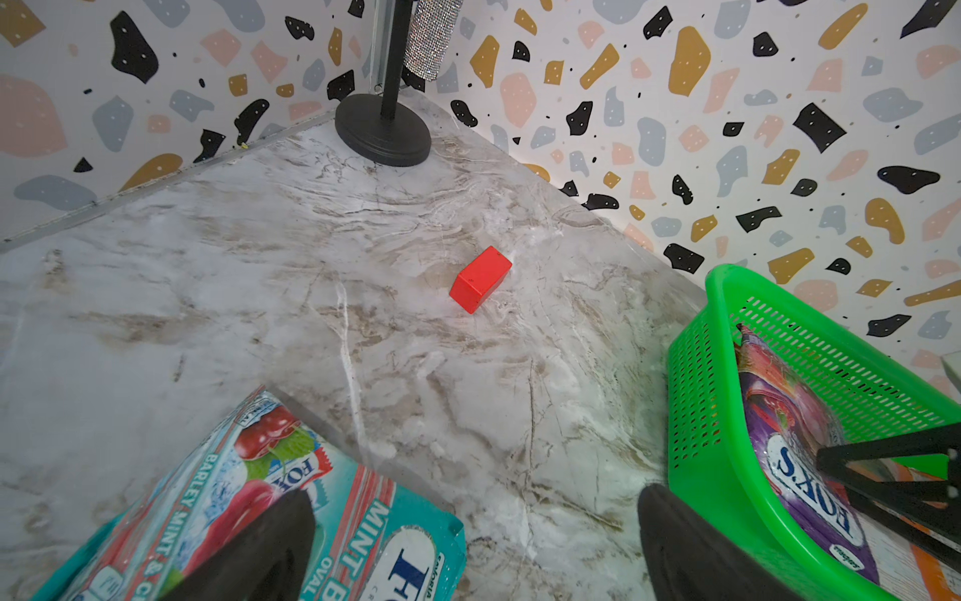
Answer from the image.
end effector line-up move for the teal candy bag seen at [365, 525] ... Left 57 mm and down 82 mm.
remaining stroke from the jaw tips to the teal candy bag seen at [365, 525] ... 47 mm.
